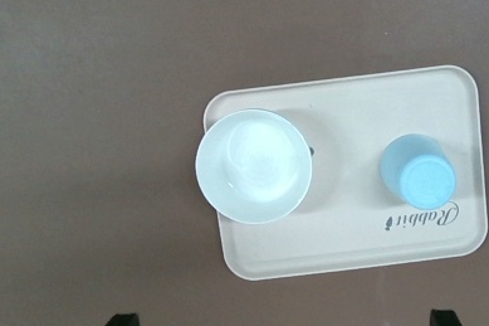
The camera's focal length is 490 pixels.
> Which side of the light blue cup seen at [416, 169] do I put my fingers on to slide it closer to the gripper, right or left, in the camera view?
right
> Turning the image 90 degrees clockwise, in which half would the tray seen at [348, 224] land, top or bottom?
bottom
